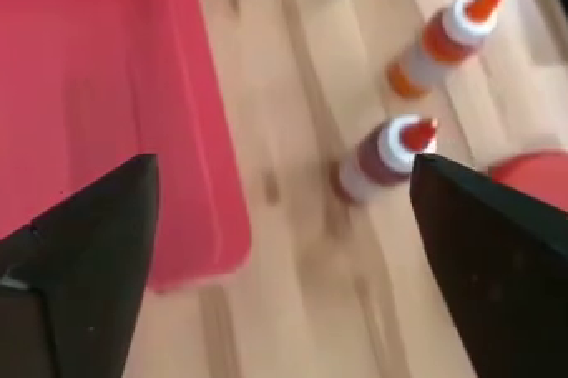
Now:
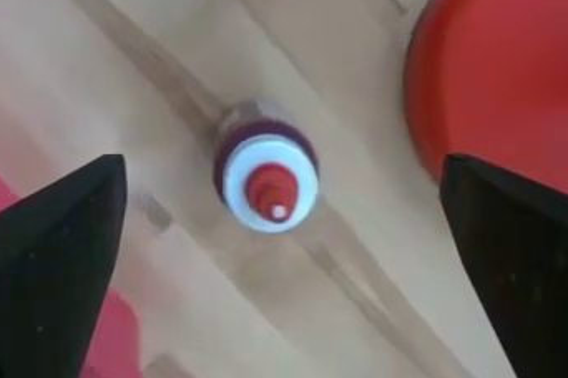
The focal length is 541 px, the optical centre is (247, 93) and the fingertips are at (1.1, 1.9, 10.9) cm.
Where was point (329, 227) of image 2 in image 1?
[373, 263]
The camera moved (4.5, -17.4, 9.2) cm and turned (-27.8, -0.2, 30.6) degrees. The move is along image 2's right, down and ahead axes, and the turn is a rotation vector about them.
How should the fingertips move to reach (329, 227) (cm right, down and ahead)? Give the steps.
Match in image 1: (373, 263)
Lens distortion: small
With the camera's turn undone = (373, 263) rotated by (27.8, 0.2, -30.6) degrees = (374, -82)
Disparity in y = -82 − 227 = -309 px
Pixels from centre = -82 − 93 = -175 px
Depth = (focal length × move down − pixels from centre × move ahead) ÷ disparity = (541 × (-17.4) − (-175) × 9.2) ÷ (-309) = (-9413.4 − (-1610)) ÷ (-309) = -7803.4 ÷ (-309) = 25.3 cm
Right of the camera = (x − centre x) × depth ÷ focal length = (329 − 247) × 25.3 ÷ 541 = 3.8 cm
Down from the camera = (y − centre y) × depth ÷ focal length = (227 − 93) × 25.3 ÷ 541 = 6.3 cm
From the fingertips = (right, down, depth) − fingertips = (3.8, 6.3, 25.3) − (1.1, 1.9, 10.9) = (2.7, 4.4, 14.4) cm
Between the fingers? no
